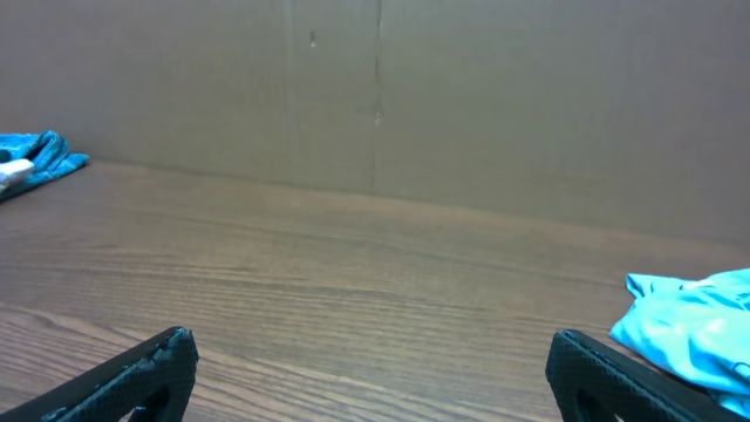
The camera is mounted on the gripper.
Operator: Give the horizontal offset in the image from the fingertips to the blue fabric at (683, 326). Answer in inches.
Robot: 10.9 in right
Operator: i need the depth for the blue fabric at (683, 326)
Answer in inches.
Robot: 13.2 in
